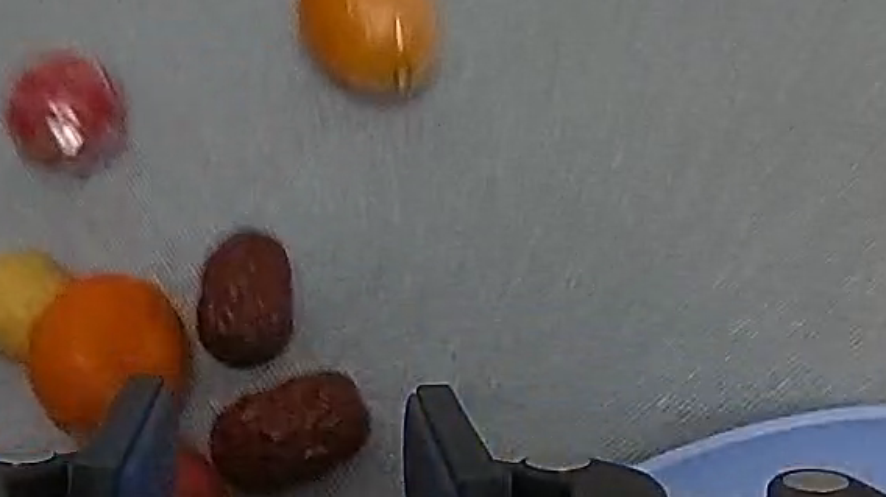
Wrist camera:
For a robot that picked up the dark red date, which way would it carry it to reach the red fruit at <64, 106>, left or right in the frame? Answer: Left.
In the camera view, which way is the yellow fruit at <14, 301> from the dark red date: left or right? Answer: Left.
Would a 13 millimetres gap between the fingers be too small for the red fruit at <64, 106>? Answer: Yes.
